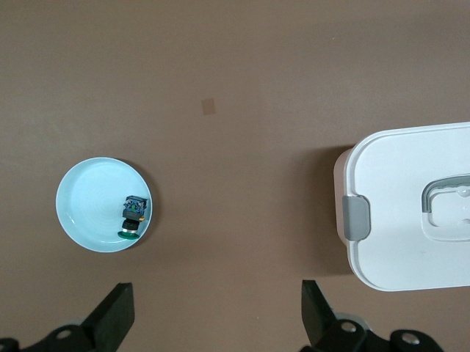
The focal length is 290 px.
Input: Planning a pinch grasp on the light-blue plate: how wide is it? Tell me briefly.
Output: 18.4cm or so.
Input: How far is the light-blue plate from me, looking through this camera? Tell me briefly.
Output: Around 55.4cm.
